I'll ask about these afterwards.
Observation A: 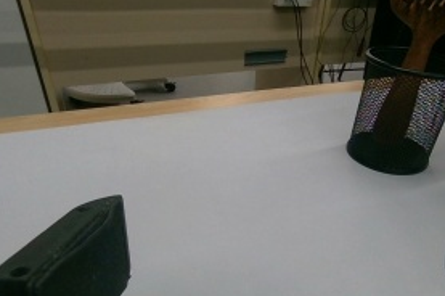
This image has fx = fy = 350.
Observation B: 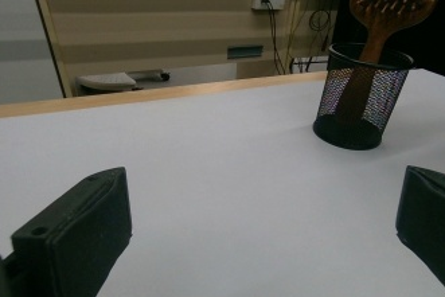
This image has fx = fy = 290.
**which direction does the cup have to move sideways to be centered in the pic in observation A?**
left

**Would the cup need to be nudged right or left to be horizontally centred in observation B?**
left

